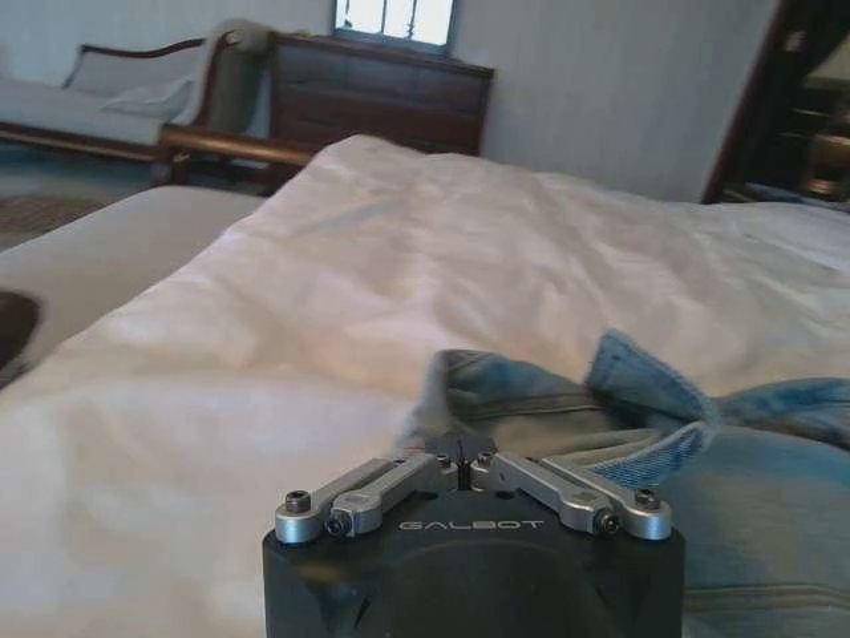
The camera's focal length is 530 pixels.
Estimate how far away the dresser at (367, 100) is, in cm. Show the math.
Actual span ~ 113.3 cm
Endpoints: (271, 85), (484, 120)
Span in pixels = sqrt((484 - 271)**2 + (120 - 85)**2) = 216 px
Depth = focal length * actual span / span in pixels = 530 * 113.3 / 216 = 278.0 cm
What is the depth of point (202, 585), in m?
0.220
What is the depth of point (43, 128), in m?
2.565
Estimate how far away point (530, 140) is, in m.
3.355
